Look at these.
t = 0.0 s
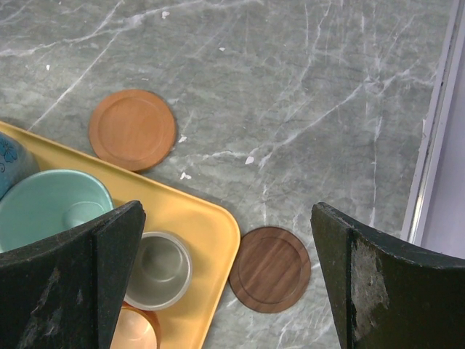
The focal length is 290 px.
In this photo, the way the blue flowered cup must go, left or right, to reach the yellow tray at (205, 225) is right.
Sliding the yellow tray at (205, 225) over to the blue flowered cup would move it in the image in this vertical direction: up.
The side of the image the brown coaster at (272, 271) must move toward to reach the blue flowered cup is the left.
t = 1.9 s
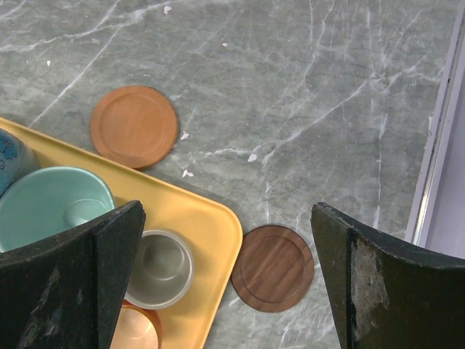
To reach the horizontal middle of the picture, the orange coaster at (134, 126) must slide right.
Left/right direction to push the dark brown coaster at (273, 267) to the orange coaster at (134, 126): left.
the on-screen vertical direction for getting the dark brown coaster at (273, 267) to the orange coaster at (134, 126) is up
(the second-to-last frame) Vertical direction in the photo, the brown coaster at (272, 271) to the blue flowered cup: up.
